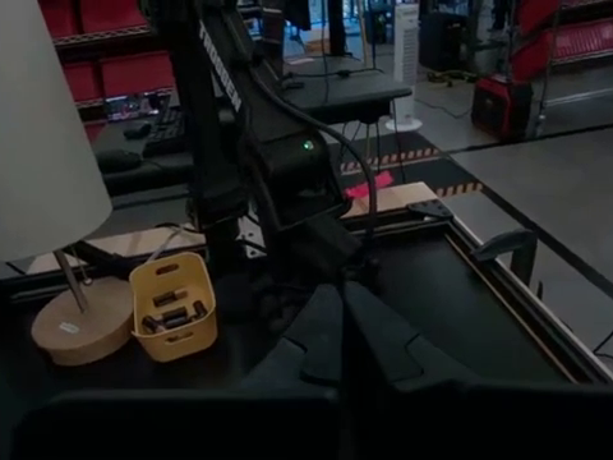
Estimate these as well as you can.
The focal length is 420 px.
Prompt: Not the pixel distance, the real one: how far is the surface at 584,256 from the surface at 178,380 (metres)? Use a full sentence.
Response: The actual distance between the surface at 584,256 and the surface at 178,380 is close to 2.062 m.

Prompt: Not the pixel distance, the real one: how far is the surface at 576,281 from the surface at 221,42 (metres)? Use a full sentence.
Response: The actual distance between the surface at 576,281 and the surface at 221,42 is close to 1.948 m.

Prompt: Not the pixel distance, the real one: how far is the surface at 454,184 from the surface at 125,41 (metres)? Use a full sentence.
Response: The actual distance between the surface at 454,184 and the surface at 125,41 is close to 2.156 m.

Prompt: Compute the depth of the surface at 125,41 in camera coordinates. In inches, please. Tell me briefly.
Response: The surface at 125,41 is at a depth of 91.5 in.

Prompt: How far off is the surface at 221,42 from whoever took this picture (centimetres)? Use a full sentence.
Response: From the viewpoint of this photo, the surface at 221,42 is 37.4 cm away.

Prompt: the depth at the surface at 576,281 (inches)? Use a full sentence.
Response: From the lens, the surface at 576,281 is about 71.7 in away.

